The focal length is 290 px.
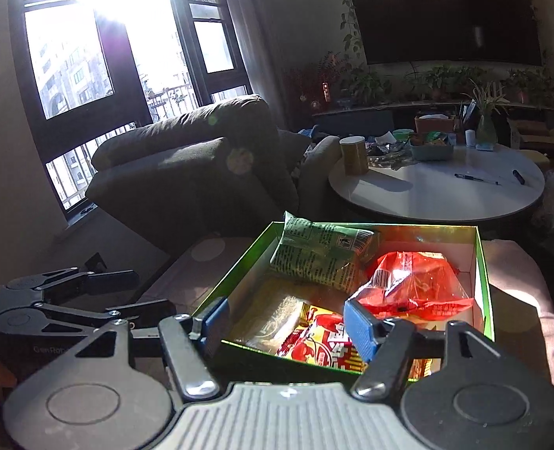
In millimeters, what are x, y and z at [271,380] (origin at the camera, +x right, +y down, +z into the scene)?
(-6, 138, 234)

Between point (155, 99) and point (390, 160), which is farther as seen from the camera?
point (155, 99)

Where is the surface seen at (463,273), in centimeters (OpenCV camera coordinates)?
(23.1, 5.9, 30.6)

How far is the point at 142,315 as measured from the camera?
0.556ft

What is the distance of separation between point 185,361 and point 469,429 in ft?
0.221

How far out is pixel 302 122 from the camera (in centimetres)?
239.8

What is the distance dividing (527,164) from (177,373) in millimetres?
1102

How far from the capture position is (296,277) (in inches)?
13.43

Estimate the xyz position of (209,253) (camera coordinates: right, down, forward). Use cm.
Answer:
(-12.3, 5.1, 51.7)

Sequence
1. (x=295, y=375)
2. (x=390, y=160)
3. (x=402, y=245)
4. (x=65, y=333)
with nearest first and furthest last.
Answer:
1. (x=65, y=333)
2. (x=295, y=375)
3. (x=402, y=245)
4. (x=390, y=160)

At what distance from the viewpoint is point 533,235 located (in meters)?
0.537

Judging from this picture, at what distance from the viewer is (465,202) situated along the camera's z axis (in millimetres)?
622

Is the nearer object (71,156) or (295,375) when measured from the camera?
(295,375)

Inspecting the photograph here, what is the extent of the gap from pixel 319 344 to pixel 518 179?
81.8 cm

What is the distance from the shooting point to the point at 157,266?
1377 mm

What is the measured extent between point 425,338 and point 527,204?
74.5 cm

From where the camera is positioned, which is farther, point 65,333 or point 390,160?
point 390,160

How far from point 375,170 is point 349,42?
1.736 m

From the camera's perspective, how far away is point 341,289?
31.6cm

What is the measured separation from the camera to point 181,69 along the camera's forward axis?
1.670 m

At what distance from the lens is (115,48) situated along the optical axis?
112.8cm

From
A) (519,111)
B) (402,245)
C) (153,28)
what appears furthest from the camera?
(519,111)

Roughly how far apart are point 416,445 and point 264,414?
2.9 centimetres
